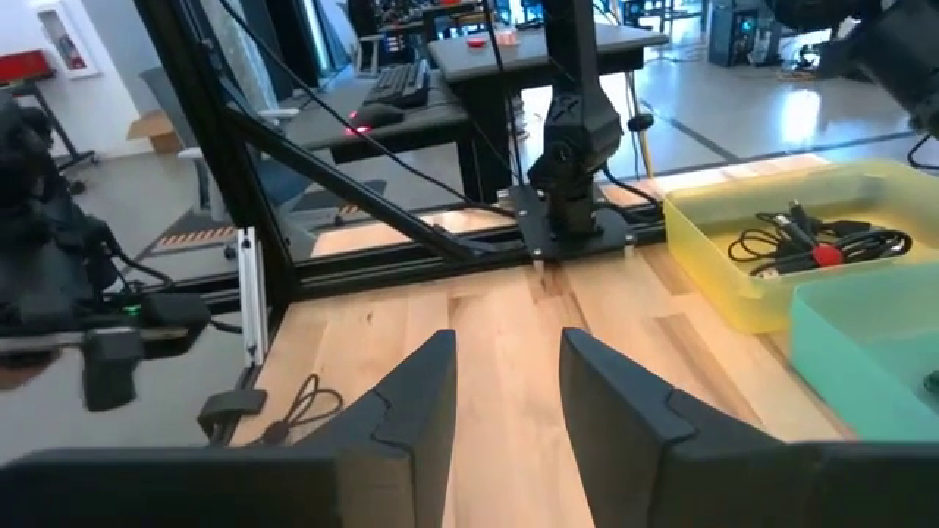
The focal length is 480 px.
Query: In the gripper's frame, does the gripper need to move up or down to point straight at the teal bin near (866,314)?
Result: down
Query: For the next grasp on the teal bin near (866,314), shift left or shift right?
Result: right
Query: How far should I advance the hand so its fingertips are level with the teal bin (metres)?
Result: approximately 0.246 metres
